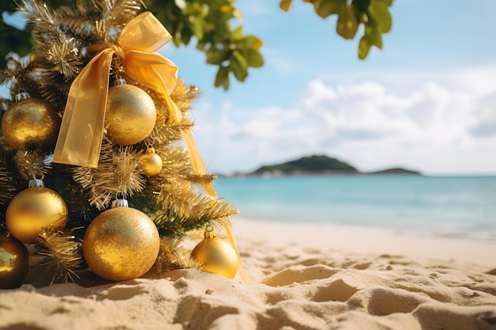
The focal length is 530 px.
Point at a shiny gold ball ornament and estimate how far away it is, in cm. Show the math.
Position in the image: (121, 243)
Edge pixels: (97, 275), (143, 213)
Apparent size = sqrt((143 - 97)^2 + (275 - 213)^2) = 77 px
Actual size: about 7.5 cm
Depth = focal length * actual size / apparent size = 530 * 7.5 / 77 = 51.6 cm
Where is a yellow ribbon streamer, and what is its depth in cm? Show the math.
Position in the image: (95, 97)
Edge pixels: (112, 45), (245, 280)
Apparent size = sqrt((245 - 112)^2 + (280 - 45)^2) = 270 px
Actual size: about 28.4 cm
Depth = focal length * actual size / apparent size = 530 * 28.4 / 270 = 55.7 cm
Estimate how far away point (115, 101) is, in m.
0.560
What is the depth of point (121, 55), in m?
0.587
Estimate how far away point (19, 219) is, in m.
0.521
